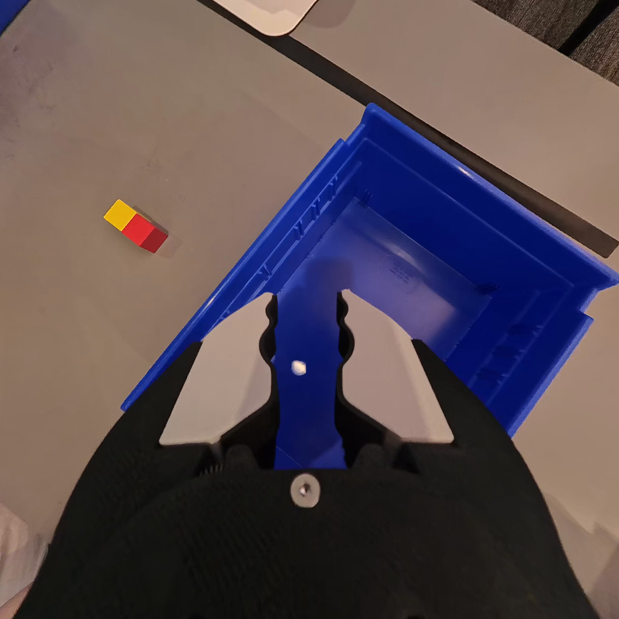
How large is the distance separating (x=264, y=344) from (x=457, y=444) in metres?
0.066

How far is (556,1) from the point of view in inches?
42.32

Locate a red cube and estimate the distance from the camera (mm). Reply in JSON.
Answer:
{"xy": [142, 232], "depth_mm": 265}

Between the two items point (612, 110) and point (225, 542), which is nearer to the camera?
point (225, 542)

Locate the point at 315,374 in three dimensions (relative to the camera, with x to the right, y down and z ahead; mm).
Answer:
(6, 68, 273)

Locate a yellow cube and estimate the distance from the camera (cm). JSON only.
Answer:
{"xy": [119, 213], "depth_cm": 26.7}

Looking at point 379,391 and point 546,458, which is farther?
point 546,458

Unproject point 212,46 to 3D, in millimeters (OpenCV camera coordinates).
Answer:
(-115, -310, 307)

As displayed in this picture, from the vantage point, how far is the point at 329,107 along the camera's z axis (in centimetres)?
29.8

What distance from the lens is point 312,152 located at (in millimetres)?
294

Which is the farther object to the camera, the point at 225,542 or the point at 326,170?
the point at 326,170

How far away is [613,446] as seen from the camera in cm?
26.3

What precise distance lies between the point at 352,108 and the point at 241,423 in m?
0.354

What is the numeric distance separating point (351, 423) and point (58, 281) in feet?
1.208

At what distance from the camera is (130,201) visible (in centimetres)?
29.4

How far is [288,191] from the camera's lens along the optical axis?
29.2 cm

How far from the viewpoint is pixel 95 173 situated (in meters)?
0.298

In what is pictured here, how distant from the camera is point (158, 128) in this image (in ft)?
0.985

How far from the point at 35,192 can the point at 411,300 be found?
1.444ft
